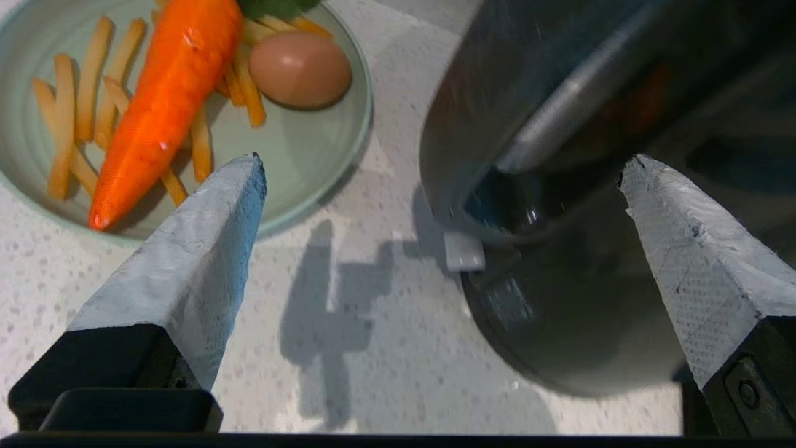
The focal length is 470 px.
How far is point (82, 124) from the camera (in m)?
0.254
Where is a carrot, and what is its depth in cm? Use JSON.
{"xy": [170, 83], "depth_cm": 23.9}
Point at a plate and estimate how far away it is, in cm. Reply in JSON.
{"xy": [10, 163], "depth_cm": 22.7}
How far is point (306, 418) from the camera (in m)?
0.220
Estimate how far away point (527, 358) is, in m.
0.235
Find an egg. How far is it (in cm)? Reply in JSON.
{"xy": [300, 69], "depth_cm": 26.8}
